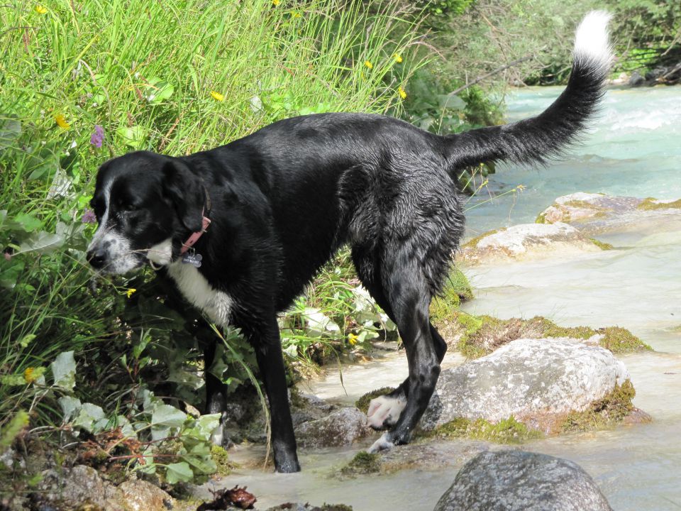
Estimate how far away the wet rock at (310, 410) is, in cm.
405.1
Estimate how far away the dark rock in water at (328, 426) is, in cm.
382.0
